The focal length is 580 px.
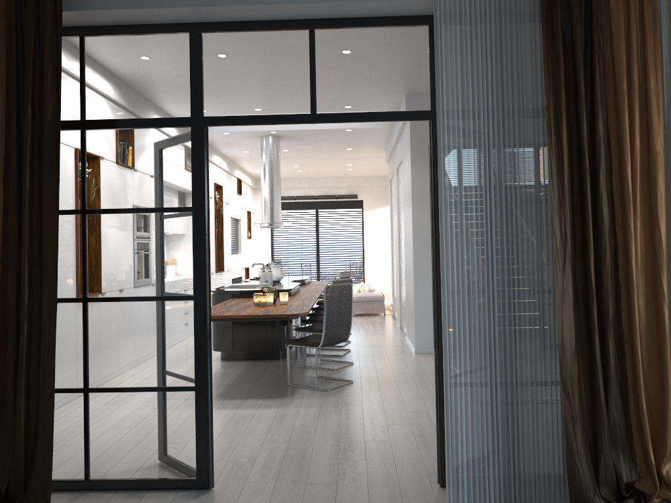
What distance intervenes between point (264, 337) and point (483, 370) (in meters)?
4.42

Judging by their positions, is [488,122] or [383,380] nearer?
[488,122]

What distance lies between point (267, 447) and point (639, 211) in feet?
9.15

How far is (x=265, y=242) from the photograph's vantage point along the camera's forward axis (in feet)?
52.3

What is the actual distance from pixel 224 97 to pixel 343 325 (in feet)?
10.1

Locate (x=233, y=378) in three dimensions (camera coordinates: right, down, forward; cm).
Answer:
(-110, 153, 624)

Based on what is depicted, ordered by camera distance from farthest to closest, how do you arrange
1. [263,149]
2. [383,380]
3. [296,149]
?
[296,149] > [263,149] > [383,380]

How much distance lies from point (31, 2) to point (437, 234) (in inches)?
99.7

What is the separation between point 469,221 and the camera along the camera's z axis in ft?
10.0

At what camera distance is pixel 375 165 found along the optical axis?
13.9 m

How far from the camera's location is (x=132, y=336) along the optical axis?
11.0ft

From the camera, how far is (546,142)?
3072 mm

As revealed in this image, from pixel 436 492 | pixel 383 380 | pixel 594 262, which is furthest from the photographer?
pixel 383 380

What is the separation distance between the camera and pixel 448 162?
3.10 metres

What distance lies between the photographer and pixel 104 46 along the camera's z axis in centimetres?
341

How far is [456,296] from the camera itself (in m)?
3.05

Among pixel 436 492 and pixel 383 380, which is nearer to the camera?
pixel 436 492

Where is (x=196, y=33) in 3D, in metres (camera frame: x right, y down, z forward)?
(-0.81, -1.18, 3.38)

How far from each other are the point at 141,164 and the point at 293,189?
496 inches

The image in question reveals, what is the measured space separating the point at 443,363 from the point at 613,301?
917 millimetres

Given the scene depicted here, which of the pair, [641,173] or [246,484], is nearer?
[641,173]

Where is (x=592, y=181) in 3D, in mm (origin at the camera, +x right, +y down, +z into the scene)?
(1332, -283, 3009)

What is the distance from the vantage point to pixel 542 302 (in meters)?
3.03
